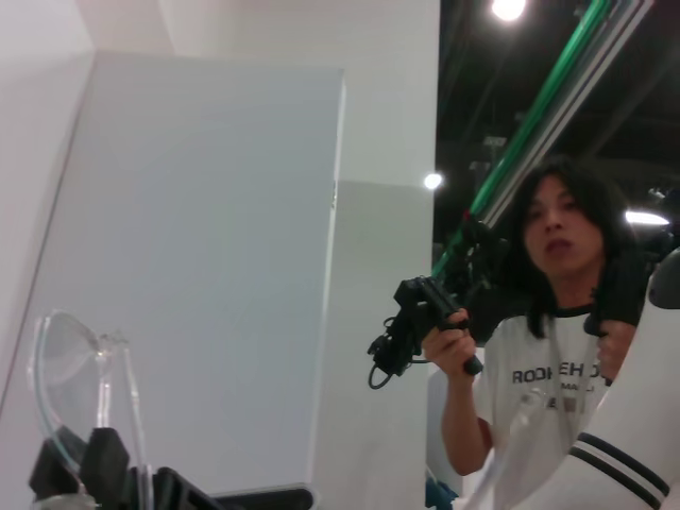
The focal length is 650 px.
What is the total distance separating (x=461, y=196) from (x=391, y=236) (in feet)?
13.38

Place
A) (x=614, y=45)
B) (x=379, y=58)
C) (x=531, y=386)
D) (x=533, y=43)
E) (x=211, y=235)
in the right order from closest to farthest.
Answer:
(x=211, y=235)
(x=531, y=386)
(x=379, y=58)
(x=614, y=45)
(x=533, y=43)

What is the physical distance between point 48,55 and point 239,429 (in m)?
0.55

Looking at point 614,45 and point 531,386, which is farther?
point 614,45

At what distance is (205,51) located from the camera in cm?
201.9

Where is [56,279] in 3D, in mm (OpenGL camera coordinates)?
(-372, -29, -878)

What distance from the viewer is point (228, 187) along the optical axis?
0.94 metres

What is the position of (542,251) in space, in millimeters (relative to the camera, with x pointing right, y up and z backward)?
(362, 12, -1127)

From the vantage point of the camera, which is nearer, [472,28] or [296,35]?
[296,35]

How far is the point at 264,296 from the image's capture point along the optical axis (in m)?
0.89

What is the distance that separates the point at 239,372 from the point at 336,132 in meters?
0.39

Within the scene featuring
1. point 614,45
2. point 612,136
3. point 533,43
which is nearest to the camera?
point 614,45

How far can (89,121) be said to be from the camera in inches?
37.87

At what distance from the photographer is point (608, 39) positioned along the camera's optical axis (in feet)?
10.98

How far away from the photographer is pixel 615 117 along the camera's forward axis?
4636mm

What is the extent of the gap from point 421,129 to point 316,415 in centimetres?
154.4

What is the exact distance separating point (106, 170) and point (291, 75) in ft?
1.03

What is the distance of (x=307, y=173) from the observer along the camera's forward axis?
95.9cm

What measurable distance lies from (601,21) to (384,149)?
192.3 cm

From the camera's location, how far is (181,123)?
97.3 centimetres

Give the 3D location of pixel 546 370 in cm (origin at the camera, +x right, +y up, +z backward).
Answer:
(35.8, -18.9, -109.6)

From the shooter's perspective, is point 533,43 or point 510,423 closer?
point 510,423

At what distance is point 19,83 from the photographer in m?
0.80
